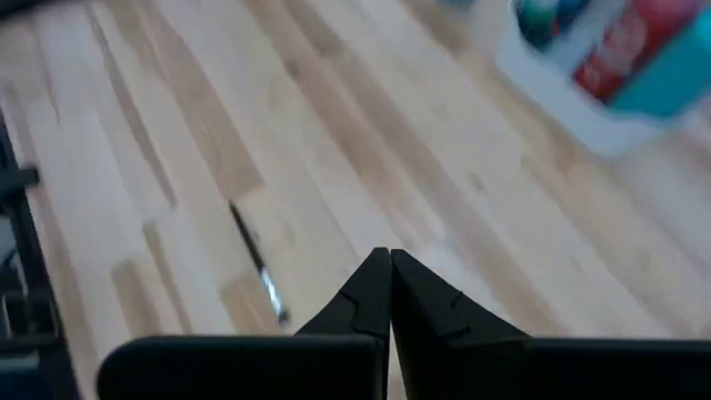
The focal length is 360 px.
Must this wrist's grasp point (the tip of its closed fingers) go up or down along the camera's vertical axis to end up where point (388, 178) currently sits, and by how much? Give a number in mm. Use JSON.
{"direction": "up", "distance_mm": 43}

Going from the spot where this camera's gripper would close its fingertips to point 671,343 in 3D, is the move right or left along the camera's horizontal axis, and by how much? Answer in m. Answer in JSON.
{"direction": "right", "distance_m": 0.021}

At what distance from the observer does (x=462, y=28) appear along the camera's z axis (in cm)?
44.7

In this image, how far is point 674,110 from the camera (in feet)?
0.997

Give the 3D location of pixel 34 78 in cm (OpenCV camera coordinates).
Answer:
(-40.5, -15.6, 45.3)

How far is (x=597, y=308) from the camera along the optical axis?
325 mm

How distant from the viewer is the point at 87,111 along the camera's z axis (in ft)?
1.413

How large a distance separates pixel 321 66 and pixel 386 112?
10.3 centimetres

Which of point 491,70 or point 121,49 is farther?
point 121,49

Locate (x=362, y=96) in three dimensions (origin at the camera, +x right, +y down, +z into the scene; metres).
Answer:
(0.007, -0.123, 0.419)

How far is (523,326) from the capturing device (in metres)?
0.324

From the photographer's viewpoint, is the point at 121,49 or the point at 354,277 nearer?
the point at 354,277

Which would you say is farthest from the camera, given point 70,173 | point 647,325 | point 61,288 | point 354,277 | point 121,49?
point 121,49

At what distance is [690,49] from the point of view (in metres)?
0.269

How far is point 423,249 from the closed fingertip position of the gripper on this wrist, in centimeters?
25.1

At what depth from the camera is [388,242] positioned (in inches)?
14.05

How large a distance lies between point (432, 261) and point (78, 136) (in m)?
0.427

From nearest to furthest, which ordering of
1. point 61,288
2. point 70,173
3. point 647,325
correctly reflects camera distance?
point 647,325 < point 61,288 < point 70,173

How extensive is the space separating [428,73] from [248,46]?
0.227 meters

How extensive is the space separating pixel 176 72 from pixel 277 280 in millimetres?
294

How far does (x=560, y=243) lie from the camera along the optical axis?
0.348m

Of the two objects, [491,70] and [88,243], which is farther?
[491,70]

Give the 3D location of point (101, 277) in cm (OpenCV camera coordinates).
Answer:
(-25.5, 7.5, 35.9)

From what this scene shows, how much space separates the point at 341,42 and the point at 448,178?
0.219 meters

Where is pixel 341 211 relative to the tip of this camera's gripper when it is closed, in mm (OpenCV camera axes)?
(-26, -9, 262)

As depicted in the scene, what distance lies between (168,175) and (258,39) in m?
0.204

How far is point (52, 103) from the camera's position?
0.437m
